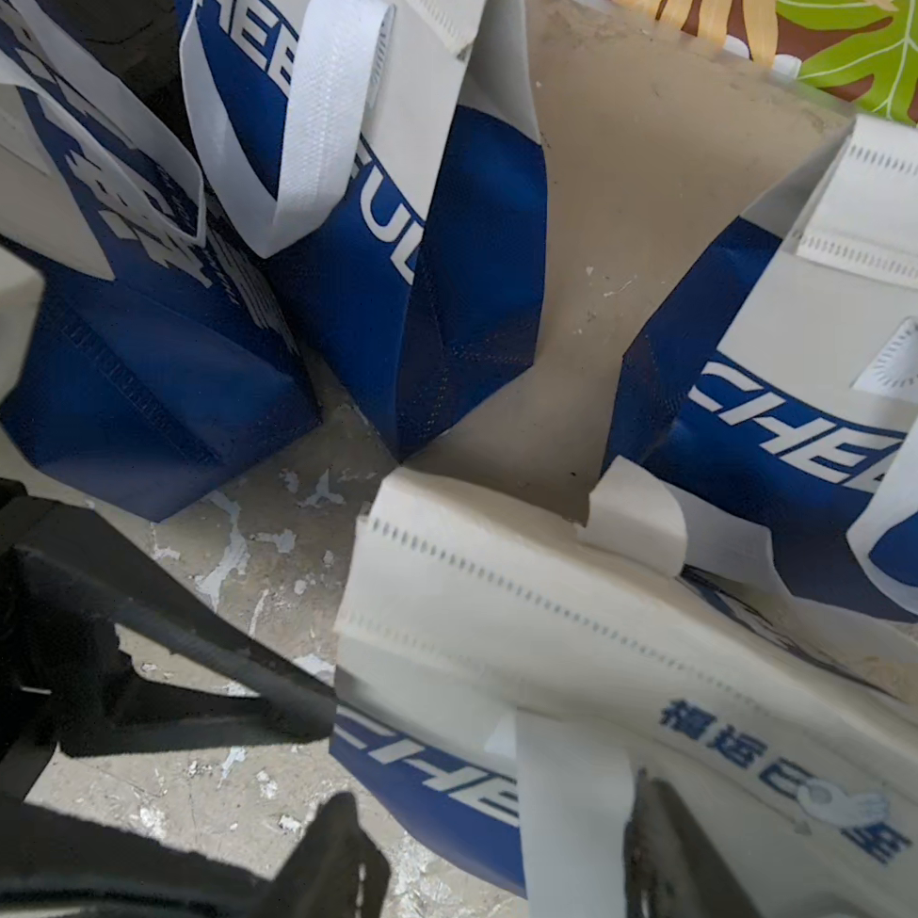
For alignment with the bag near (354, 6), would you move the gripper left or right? Left.
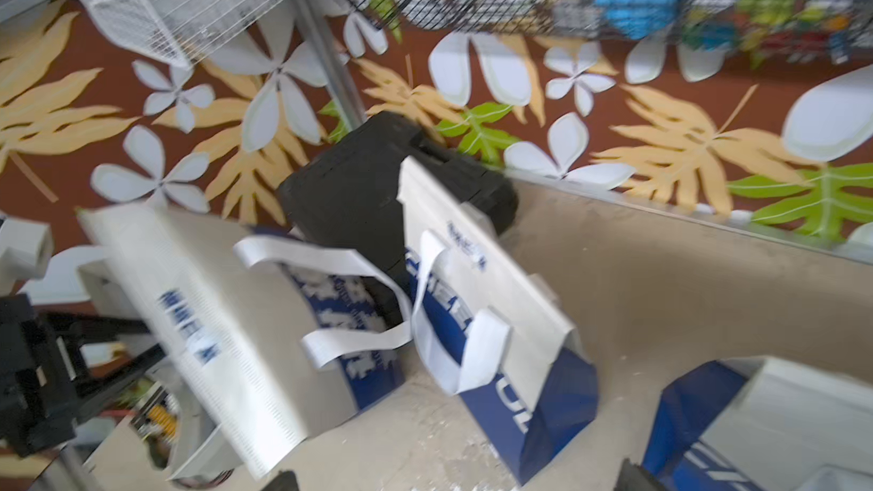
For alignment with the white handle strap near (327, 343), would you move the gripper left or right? Left.
